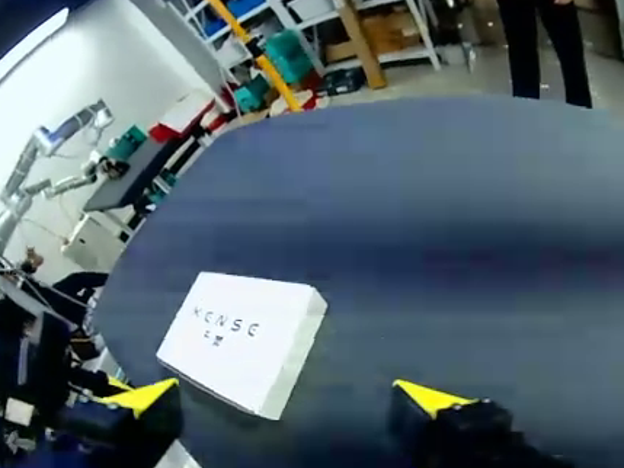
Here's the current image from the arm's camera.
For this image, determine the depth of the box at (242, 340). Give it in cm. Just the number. 31.6
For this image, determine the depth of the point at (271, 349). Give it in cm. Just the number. 29.3
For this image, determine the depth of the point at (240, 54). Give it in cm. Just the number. 295.3
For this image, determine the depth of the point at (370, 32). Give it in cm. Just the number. 216.4
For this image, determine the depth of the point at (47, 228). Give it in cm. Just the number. 207.8
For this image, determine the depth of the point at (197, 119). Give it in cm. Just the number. 138.6
